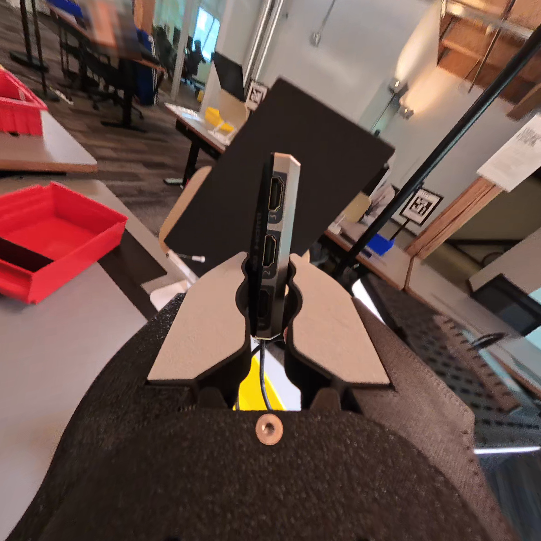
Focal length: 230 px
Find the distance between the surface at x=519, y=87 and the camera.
It's roughly 14.5 ft from the lens.
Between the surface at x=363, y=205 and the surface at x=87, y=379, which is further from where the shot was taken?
the surface at x=363, y=205
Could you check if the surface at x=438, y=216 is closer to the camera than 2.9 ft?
no
